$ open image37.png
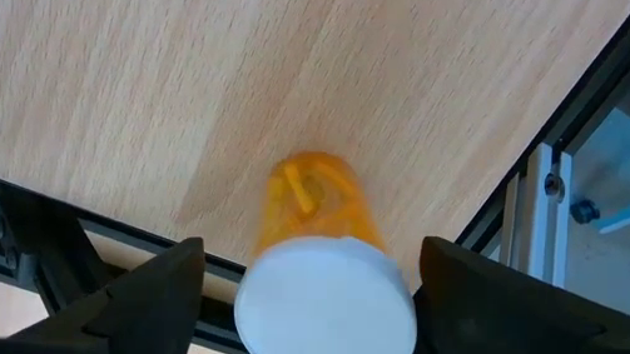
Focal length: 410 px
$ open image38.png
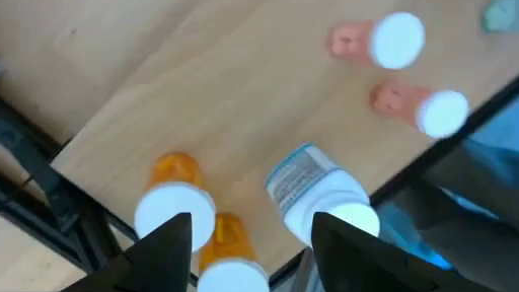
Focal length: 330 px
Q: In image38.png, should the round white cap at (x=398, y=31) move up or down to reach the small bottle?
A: down
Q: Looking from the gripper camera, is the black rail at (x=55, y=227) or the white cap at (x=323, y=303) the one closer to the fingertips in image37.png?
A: white cap
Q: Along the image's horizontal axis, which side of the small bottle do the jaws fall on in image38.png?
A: left
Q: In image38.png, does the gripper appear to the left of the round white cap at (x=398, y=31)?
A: Yes.
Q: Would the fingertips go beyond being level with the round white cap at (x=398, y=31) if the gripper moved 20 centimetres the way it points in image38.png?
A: Yes.
